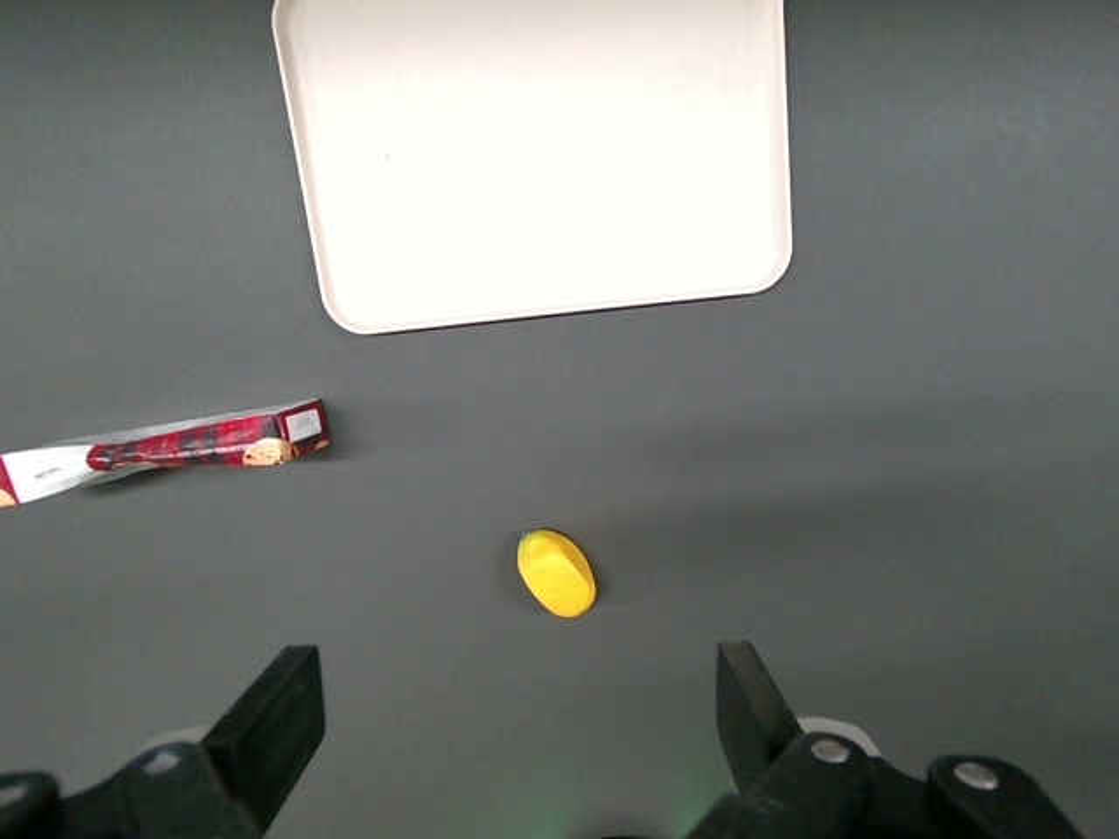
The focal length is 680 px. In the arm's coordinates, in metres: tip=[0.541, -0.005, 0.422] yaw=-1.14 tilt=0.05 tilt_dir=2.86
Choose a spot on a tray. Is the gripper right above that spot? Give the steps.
Tray: at (541, 156)
Going straight down, the gripper lands at: (564, 388)
Offset right in the image ≈ -0.015 m
Offset up in the image ≈ 0.184 m
Image right, in the arm's axes = (cos(yaw), sin(yaw)) = (cos(-1.14), sin(-1.14)) = (0.418, -0.909)
Image up, in the arm's axes = (-sin(yaw), cos(yaw)) = (0.909, 0.418)
Move = offset right × image right + offset up × image up = -0.015 × (0.418, -0.909) + 0.184 × (0.909, 0.418) = (0.161, 0.091) m
New position = tip + move = (0.541, -0.005) + (0.161, 0.091) = (0.702, 0.086) m
Distance to move = √(0.161² + 0.091²) = 0.185 m
Lined up (within 0.02 m)? 0.185 ≥ 0.02, so no
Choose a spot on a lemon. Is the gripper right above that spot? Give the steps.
Lemon: at (555, 572)
Going straight down, the gripper lands at: (564, 388)
Offset right in the image ≈ -0.009 m
Offset up in the image ≈ -0.148 m
Image right, in the arm's axes = (cos(yaw), sin(yaw)) = (cos(-1.14), sin(-1.14)) = (0.418, -0.909)
Image up, in the arm's axes = (-sin(yaw), cos(yaw)) = (0.909, 0.418)
Move = offset right × image right + offset up × image up = -0.009 × (0.418, -0.909) + (-0.148) × (0.909, 0.418) = (-0.138, -0.054) m
New position = tip + move = (0.541, -0.005) + (-0.138, -0.054) = (0.403, -0.059) m
Distance to move = √((-0.138)² + (-0.054)²) = 0.148 m
Lined up (within 0.02 m)? 0.148 ≥ 0.02, so no
